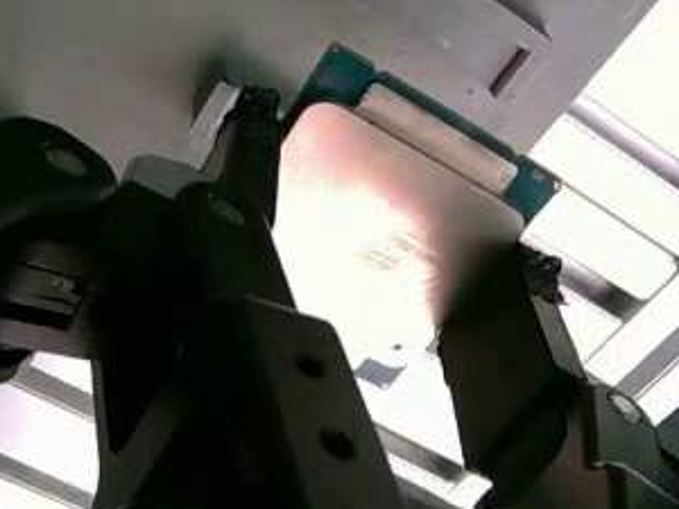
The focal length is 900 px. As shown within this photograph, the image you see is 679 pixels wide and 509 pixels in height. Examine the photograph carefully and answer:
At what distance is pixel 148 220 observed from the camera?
0.361 feet

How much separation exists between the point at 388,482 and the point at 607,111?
6.84 inches

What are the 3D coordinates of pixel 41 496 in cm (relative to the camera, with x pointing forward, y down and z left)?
(29.9, 8.2, 10.1)

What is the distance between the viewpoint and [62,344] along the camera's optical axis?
10.4 cm

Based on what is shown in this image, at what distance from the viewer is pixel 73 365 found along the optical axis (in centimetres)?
27.2

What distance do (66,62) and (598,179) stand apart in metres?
0.14

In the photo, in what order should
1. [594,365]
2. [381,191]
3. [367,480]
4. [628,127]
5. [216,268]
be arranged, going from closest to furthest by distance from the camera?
1. [367,480]
2. [216,268]
3. [381,191]
4. [628,127]
5. [594,365]

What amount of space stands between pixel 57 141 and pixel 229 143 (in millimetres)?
28

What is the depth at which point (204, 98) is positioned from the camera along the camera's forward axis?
21.6cm

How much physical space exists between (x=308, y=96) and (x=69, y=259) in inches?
1.91

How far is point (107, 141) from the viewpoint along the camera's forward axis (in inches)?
8.81

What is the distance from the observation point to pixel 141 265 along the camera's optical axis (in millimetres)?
106

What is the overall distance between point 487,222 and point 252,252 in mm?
54

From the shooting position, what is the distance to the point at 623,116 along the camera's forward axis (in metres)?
0.23

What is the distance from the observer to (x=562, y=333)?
5.35 inches

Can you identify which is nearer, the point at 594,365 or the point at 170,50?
the point at 170,50

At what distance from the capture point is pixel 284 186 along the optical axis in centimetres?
14.1

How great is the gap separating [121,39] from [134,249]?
0.12m

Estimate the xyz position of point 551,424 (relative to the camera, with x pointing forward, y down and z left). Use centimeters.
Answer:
(12.6, 2.4, -2.9)

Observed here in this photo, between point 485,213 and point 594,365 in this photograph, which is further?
point 594,365

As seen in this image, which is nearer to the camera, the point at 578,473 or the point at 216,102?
the point at 578,473

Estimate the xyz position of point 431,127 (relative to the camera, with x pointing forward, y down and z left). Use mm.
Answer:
(140, -19, -14)

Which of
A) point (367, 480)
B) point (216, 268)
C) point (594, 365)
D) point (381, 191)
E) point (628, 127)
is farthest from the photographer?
point (594, 365)
